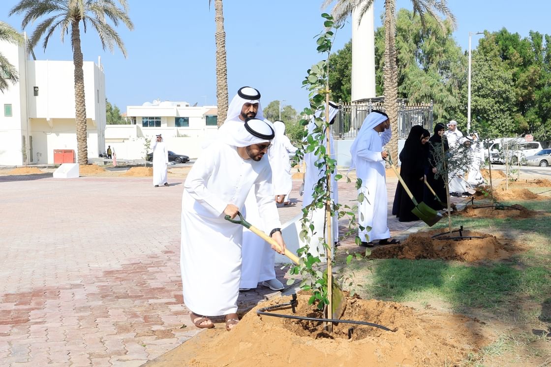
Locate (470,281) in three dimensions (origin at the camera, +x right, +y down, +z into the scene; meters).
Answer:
(1.89, 0.95, 5.73)

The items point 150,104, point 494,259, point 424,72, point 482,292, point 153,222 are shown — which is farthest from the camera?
point 150,104

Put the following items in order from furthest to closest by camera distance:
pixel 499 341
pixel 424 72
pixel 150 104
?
pixel 150 104, pixel 424 72, pixel 499 341

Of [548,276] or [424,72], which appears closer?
[548,276]

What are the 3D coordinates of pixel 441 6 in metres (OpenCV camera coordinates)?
(6.84, -7.32, 24.39)

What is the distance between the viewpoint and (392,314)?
4.12 metres

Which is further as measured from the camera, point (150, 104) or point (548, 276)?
point (150, 104)

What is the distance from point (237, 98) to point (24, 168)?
28344 mm

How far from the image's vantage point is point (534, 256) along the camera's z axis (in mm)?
6719

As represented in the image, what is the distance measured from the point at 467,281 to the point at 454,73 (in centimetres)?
4332

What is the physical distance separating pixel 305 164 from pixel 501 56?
46.3 metres

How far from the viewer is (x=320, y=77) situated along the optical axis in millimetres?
3691

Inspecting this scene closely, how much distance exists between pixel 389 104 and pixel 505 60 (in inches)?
1152

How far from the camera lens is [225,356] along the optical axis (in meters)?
3.75

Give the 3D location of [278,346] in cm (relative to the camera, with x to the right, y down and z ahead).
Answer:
(2, 98, 355)

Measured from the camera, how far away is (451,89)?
46.7m

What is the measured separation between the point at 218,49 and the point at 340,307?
21116 mm

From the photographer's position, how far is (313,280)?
429 centimetres

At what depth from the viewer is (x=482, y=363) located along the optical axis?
12.2ft

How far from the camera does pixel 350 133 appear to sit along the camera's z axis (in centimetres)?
2850

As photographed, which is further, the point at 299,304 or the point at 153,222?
the point at 153,222

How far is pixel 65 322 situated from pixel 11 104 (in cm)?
4288

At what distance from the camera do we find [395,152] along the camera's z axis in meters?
23.9
